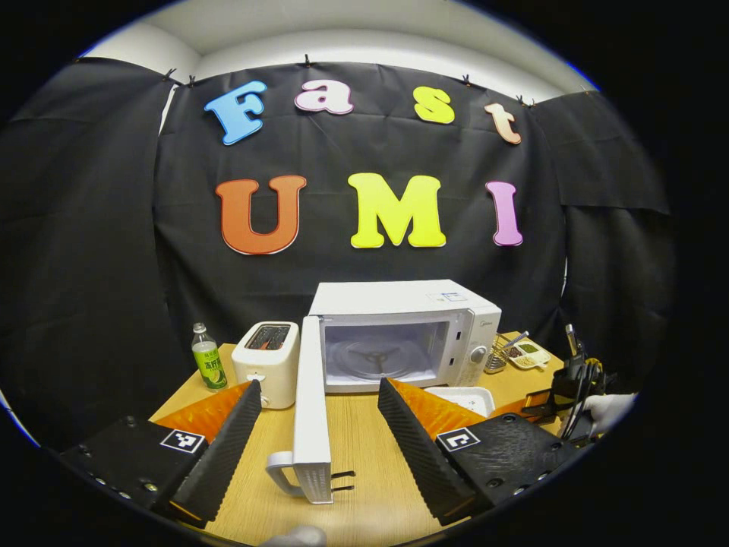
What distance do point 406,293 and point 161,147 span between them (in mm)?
969

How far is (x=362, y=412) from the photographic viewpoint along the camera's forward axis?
0.434 m

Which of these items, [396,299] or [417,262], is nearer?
[396,299]

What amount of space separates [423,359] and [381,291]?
0.227 m

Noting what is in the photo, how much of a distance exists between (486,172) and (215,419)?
3.507 feet

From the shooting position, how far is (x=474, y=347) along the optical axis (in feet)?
1.496

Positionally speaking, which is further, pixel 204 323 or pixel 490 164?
pixel 490 164

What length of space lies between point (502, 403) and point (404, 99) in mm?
1168

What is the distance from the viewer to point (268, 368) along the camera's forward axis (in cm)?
38.4

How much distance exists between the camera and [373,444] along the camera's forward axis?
33.9 cm

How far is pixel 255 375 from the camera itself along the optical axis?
1.238 ft

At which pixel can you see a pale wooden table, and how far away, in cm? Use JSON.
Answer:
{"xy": [365, 448], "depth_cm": 32.7}

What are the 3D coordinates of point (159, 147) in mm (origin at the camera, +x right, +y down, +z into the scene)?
(-688, -521, 507)

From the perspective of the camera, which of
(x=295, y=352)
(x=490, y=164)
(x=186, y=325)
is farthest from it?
(x=490, y=164)

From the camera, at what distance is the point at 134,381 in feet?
1.406

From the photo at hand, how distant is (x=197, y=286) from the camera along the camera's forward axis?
666 mm

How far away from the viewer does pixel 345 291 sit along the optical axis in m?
0.578

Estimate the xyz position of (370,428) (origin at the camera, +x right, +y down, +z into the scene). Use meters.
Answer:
(0.027, 0.339, 0.384)
